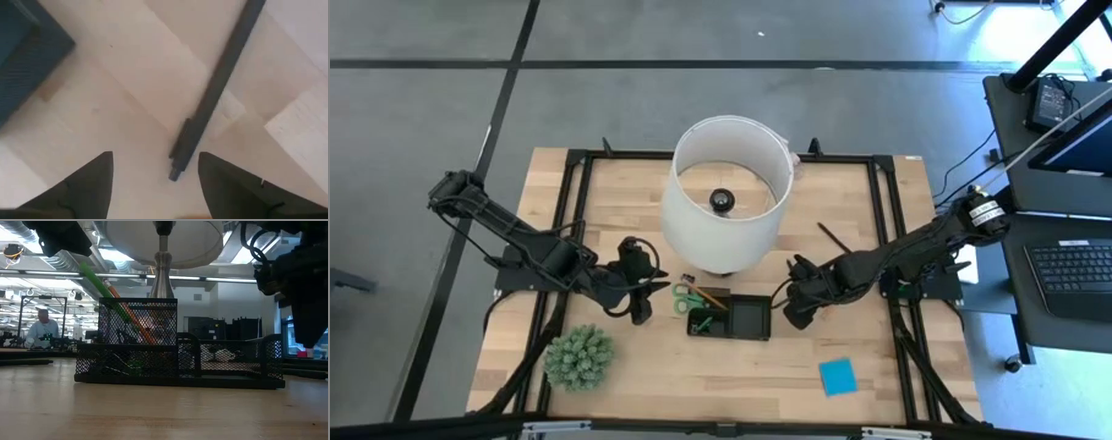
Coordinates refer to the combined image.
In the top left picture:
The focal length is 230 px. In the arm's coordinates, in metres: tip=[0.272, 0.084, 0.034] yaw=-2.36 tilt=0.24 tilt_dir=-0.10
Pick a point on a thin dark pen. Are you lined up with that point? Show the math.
Thin dark pen: at (213, 90)
Going straight down, the gripper lands at: (166, 140)
Offset right in the picture: about 0.030 m
Offset up in the picture: about 0.034 m
Picture right, in the arm's axes = (cos(yaw), sin(yaw)) = (cos(-2.36), sin(-2.36)) = (-0.710, -0.704)
Picture up, in the arm's axes = (-sin(yaw), cos(yaw)) = (0.704, -0.710)
Move = offset right * picture right + offset up * picture up = 0.030 * (-0.710, -0.704) + 0.034 * (0.704, -0.710) = (0.003, -0.045) m
Goal = tip + move = (0.272, 0.084) + (0.003, -0.045) = (0.275, 0.039) m
Length of the move = sqrt(0.003^2 + (-0.045)^2) = 0.045 m
Lined up (within 0.02 m)? 0.045 >= 0.02, so no
